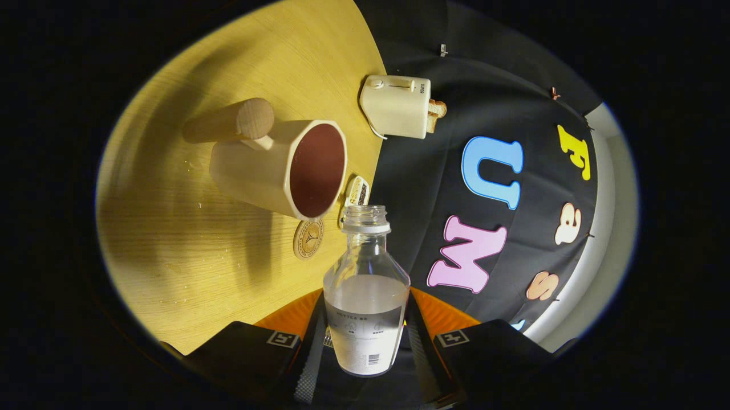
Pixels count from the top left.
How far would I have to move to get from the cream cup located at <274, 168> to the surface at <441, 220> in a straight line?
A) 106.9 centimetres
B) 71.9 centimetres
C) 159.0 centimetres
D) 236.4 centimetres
B)
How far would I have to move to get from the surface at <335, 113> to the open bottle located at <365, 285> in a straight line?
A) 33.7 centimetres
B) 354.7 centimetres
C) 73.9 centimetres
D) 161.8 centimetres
A)
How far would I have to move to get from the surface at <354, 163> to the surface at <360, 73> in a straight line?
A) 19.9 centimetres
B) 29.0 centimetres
B)
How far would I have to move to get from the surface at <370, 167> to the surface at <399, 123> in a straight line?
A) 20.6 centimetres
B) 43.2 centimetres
A)
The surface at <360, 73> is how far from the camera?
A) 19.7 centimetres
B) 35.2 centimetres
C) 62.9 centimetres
B)
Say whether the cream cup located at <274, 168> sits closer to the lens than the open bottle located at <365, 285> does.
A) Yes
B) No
A)
